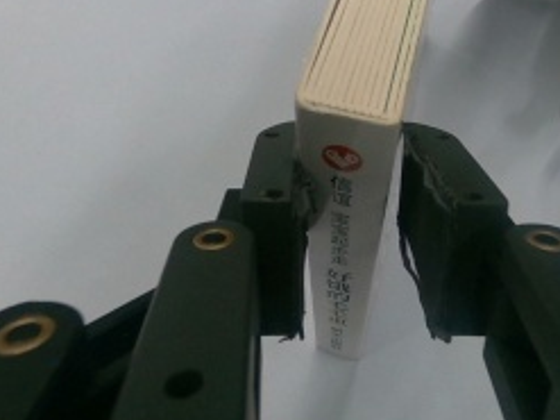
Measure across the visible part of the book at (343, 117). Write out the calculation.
Physical span ~ 1.7 cm
Edge pixels: (298, 108), (401, 129)
Apparent span = sqrt((401 - 298)**2 + (129 - 108)**2) = 105 px
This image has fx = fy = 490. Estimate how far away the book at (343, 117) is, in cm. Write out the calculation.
Distance from the camera = focal length * physical span / apparent span = 490 * 1.7 / 105 = 7.9 cm
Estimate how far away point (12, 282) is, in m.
0.187
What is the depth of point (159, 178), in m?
0.215
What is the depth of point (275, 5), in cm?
28.2
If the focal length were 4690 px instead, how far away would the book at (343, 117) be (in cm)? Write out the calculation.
Distance from the camera = focal length * physical span / apparent span = 4690 * 1.7 / 105 = 75.9 cm
